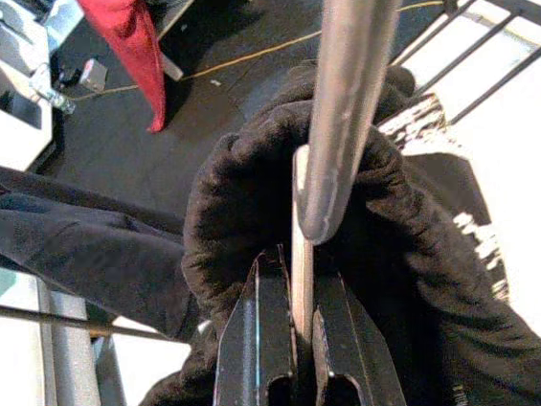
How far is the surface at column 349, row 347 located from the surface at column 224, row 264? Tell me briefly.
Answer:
About 4.4 cm apart.
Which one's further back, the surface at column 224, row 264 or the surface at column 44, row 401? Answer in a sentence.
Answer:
The surface at column 44, row 401 lies farther out.
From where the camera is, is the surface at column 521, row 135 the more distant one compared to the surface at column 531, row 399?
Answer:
Yes.
